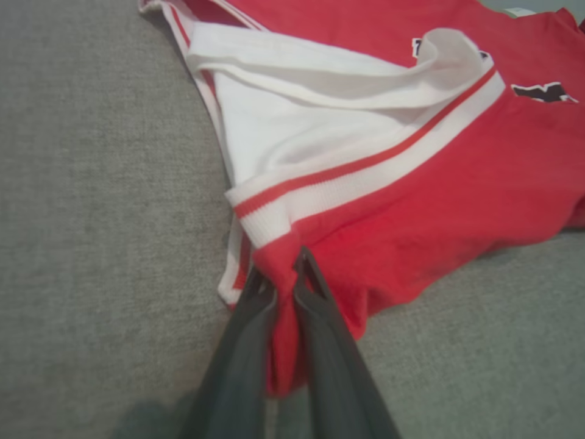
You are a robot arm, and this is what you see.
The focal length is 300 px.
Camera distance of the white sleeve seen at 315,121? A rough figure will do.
around 12 cm

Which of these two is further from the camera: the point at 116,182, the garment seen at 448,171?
the garment seen at 448,171

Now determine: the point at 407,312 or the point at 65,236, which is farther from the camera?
the point at 407,312

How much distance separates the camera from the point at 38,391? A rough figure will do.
around 7 cm

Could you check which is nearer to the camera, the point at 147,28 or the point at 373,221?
the point at 373,221

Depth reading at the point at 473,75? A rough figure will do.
around 14 cm

